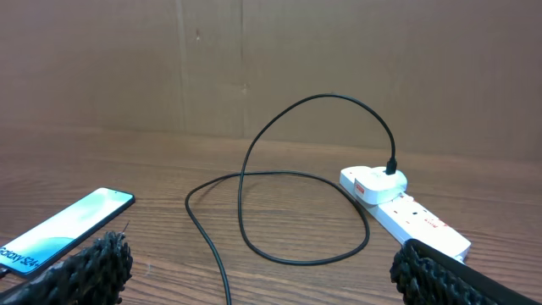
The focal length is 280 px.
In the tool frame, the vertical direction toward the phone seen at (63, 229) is down.
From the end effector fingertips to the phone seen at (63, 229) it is 15.1 inches.
